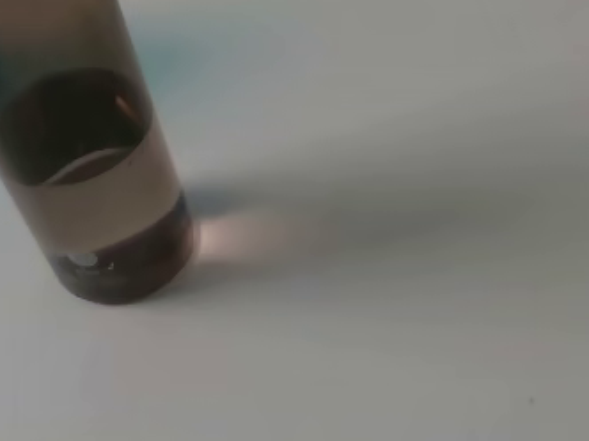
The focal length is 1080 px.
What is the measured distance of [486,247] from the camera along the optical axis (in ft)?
1.481

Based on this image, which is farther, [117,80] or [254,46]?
[254,46]

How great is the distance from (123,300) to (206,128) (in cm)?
9.9

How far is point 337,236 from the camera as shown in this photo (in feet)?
1.521

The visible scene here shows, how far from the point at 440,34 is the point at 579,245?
139 mm

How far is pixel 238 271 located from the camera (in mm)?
458

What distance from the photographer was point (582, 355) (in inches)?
16.46

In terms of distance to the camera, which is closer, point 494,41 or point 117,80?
point 117,80

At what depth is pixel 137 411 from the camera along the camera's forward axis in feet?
1.398

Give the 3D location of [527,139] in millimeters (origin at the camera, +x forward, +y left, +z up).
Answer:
(483, -105, 37)

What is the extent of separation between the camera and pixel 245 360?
1.422 feet

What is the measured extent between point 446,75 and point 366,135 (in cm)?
5.3

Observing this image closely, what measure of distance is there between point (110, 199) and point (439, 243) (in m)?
0.141

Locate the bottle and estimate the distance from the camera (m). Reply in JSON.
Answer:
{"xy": [41, 54], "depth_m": 0.338}

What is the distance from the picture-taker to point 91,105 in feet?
1.189

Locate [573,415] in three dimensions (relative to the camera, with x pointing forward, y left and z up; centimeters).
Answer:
(40.4, -10.4, -7.2)

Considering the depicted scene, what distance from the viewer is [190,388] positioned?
1.407 feet
